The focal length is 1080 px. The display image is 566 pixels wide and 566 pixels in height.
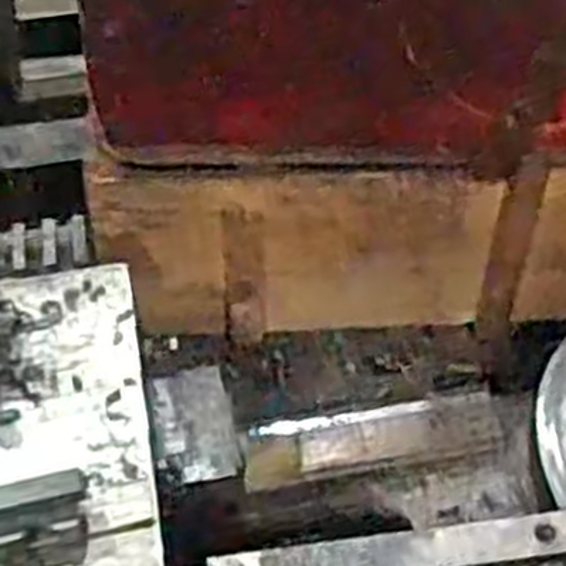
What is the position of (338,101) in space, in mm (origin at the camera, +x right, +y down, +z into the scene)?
(30, -99, 585)

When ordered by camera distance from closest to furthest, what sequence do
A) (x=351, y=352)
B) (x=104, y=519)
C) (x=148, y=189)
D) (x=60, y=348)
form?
1. (x=104, y=519)
2. (x=60, y=348)
3. (x=148, y=189)
4. (x=351, y=352)

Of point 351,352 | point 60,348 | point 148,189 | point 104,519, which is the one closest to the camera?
point 104,519

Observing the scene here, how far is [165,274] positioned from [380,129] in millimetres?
188

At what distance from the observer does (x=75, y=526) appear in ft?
1.47

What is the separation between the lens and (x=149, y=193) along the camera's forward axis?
65.3cm

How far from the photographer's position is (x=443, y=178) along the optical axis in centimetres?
63.8

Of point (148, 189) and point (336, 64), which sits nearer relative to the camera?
point (336, 64)

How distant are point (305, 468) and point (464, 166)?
198 millimetres

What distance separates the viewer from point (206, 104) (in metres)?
0.59

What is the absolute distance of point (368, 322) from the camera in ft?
2.45

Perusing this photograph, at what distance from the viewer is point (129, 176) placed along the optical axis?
64.2cm

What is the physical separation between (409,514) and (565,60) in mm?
252

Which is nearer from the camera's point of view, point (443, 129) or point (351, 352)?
point (443, 129)

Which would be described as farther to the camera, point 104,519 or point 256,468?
point 256,468

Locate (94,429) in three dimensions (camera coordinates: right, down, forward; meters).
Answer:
(-0.081, 0.062, 0.485)

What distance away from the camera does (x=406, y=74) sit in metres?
0.57

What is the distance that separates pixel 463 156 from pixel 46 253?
24.0cm

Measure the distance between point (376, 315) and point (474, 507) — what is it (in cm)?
20.4

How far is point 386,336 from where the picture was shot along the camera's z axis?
0.75 meters

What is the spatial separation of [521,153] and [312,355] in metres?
0.21

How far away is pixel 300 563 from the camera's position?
19.54 inches

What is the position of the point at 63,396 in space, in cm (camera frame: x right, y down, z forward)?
(-9.7, 4.9, 49.5)
